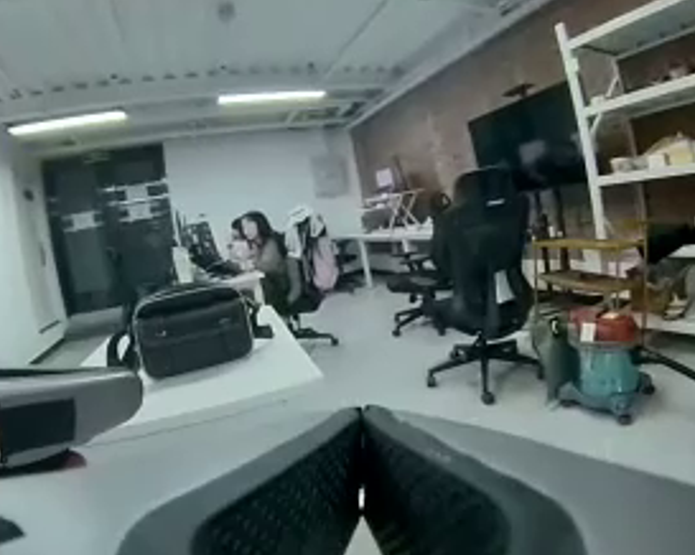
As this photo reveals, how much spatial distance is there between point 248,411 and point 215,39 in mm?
3494

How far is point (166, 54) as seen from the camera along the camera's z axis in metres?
3.087

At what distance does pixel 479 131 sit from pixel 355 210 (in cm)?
283.0

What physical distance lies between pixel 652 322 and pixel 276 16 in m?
3.556

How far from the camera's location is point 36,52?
7.842 ft

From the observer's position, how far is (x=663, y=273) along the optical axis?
6.030ft

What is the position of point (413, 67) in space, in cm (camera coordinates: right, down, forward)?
(80.8, -257.3, 422.8)

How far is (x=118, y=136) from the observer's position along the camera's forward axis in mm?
4316

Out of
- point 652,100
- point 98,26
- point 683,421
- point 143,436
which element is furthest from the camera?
point 98,26

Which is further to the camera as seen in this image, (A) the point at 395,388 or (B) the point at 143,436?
(A) the point at 395,388

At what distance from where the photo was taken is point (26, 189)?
3.952 metres

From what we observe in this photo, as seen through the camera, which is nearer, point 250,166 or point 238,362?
point 238,362

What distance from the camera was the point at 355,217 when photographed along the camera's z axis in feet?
18.466

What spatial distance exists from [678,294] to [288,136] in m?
4.903

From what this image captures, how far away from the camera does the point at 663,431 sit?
4.058 ft

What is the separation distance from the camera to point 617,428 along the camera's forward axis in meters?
1.364

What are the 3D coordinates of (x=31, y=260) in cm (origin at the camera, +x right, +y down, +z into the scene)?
(-379.5, -8.1, 393.9)

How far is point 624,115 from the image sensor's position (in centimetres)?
205.0

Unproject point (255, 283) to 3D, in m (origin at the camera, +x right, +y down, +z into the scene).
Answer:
(-0.602, 0.048, 2.511)

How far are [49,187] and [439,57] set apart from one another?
5.140 metres

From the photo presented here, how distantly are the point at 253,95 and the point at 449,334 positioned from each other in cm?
305.8

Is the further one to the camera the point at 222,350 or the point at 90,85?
the point at 90,85

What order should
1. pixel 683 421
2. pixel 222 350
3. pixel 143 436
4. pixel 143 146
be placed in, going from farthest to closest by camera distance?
1. pixel 143 146
2. pixel 683 421
3. pixel 222 350
4. pixel 143 436
